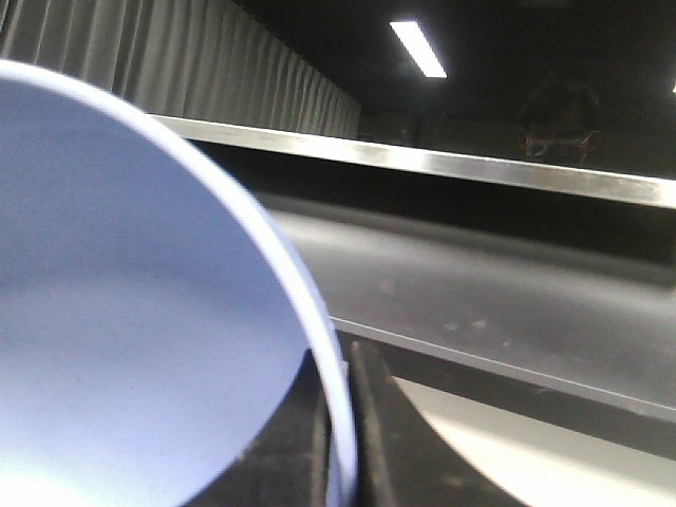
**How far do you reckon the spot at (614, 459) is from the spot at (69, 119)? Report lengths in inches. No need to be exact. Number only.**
14

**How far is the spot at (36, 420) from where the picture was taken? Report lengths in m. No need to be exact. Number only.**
0.15

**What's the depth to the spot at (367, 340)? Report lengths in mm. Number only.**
337

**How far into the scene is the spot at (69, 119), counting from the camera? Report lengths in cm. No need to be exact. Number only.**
12

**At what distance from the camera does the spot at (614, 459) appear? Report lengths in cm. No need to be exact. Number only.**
34

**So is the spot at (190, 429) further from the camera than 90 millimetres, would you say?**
Yes.

